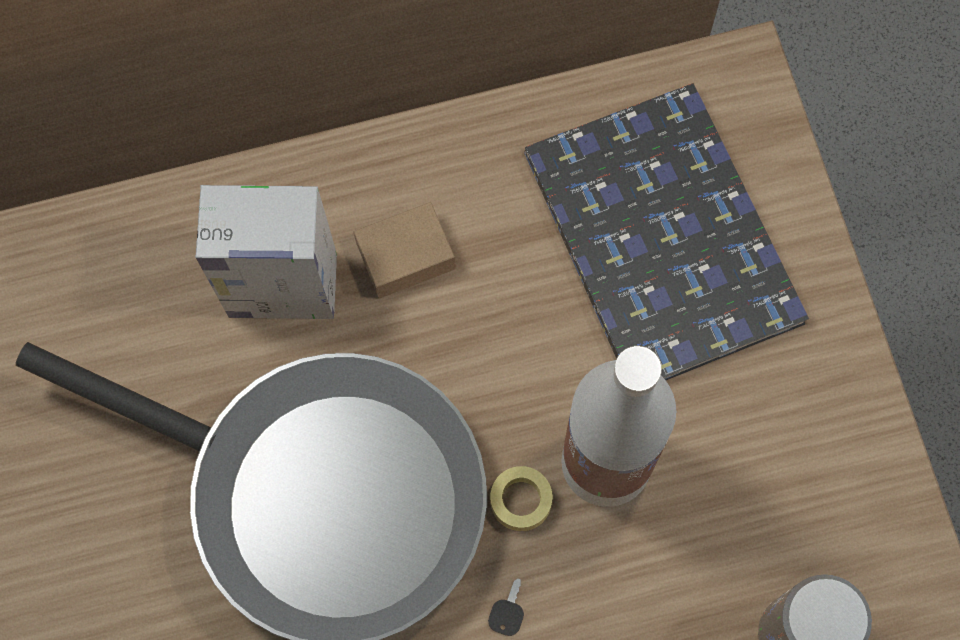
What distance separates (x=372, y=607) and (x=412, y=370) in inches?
8.04

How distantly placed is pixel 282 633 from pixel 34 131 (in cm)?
58.2

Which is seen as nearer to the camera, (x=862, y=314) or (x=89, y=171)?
(x=862, y=314)

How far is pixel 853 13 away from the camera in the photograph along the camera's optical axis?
248.9 cm

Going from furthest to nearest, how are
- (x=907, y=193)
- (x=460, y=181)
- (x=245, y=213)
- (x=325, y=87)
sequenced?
(x=907, y=193) → (x=325, y=87) → (x=460, y=181) → (x=245, y=213)

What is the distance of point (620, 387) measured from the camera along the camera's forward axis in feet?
3.42

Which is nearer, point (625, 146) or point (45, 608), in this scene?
point (45, 608)

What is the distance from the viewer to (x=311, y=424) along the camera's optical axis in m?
1.33

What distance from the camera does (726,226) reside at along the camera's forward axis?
1.36 metres

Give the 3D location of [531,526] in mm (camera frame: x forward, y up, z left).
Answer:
(1292, -170, -42)

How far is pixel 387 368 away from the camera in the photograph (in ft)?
4.28

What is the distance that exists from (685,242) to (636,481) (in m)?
0.24

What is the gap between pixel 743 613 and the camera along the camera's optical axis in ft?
4.21

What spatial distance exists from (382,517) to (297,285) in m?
0.21

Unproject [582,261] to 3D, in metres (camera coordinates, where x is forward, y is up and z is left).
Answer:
(1.357, 0.051, -0.089)

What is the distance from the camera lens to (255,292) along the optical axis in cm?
129.2

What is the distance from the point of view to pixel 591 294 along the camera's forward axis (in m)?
1.35

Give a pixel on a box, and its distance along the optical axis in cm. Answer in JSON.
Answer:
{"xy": [267, 251], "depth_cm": 121.0}
